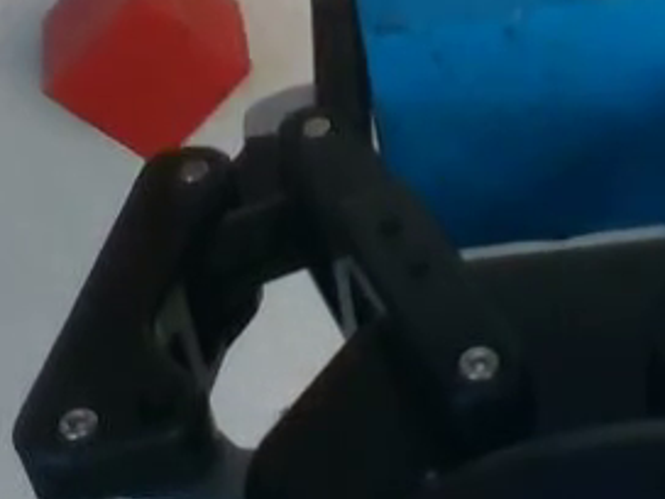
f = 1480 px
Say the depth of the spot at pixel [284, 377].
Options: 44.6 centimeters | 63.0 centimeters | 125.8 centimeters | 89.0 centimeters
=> 63.0 centimeters
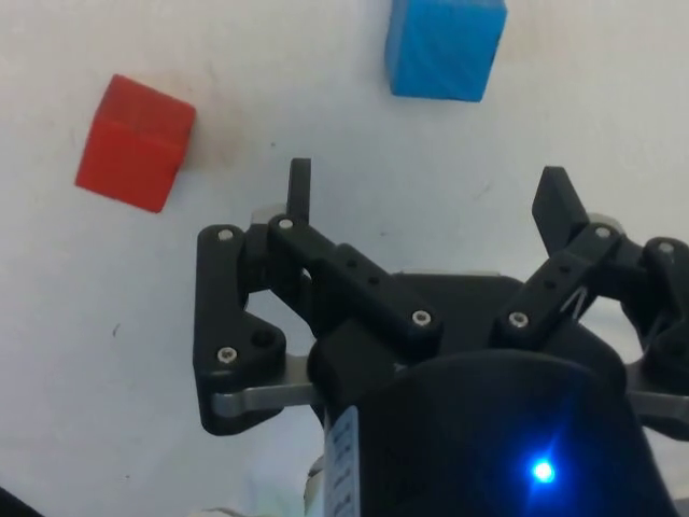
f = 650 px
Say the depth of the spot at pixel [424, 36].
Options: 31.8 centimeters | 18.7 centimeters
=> 31.8 centimeters
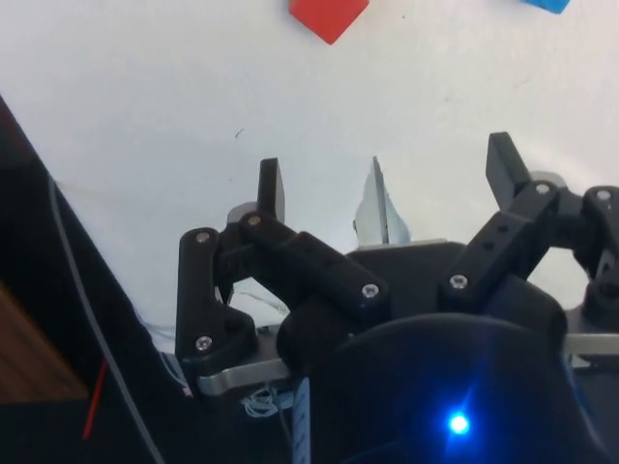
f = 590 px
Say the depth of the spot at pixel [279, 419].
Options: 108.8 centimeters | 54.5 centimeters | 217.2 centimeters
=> 108.8 centimeters
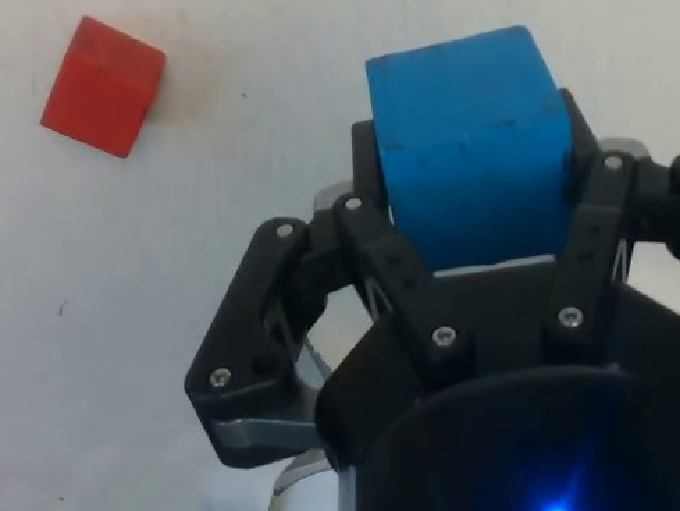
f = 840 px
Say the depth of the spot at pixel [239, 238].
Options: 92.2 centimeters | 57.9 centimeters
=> 57.9 centimeters
